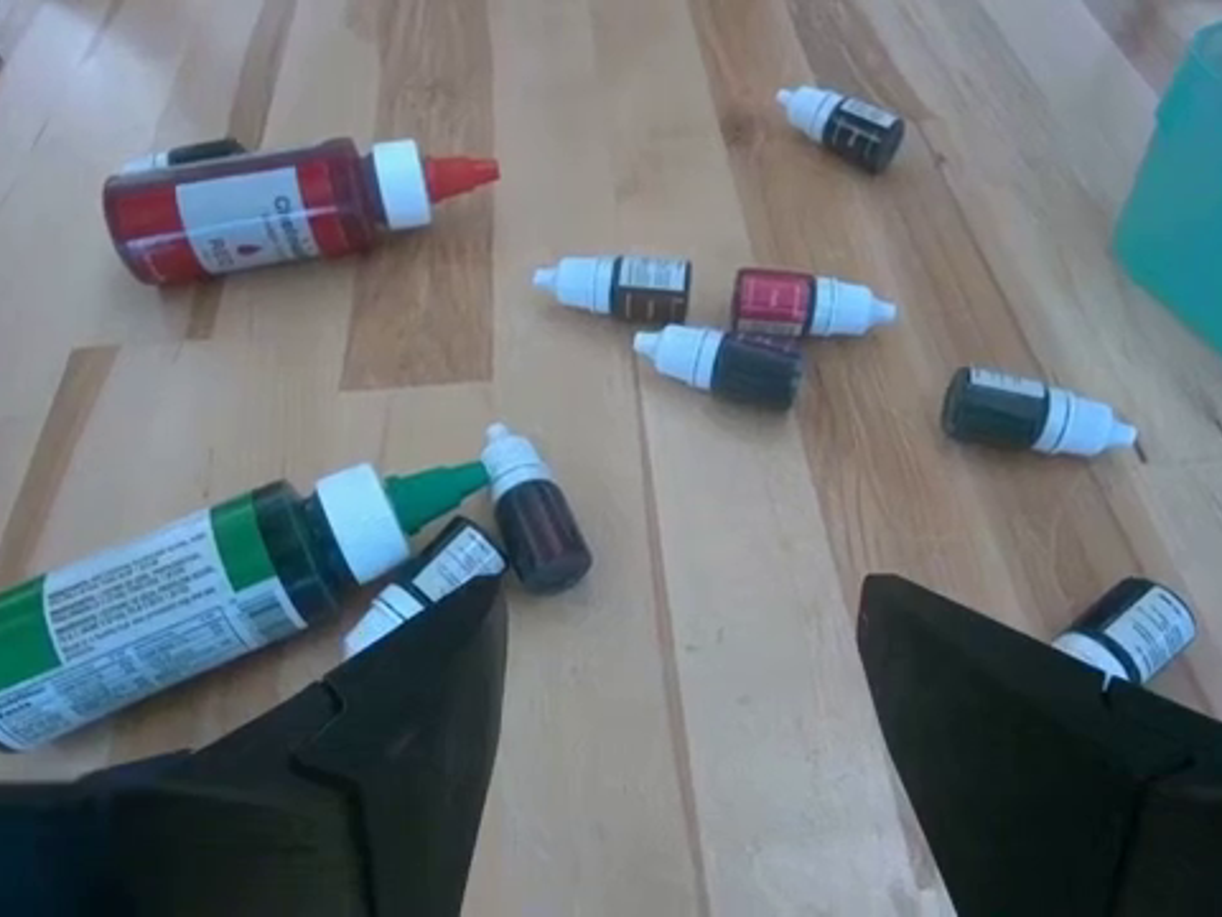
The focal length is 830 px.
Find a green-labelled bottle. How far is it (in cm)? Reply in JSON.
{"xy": [57, 650], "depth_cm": 17.2}
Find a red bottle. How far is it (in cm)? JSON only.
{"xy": [222, 215], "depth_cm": 25.4}
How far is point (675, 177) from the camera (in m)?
0.303
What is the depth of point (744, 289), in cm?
24.6
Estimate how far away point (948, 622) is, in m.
0.088
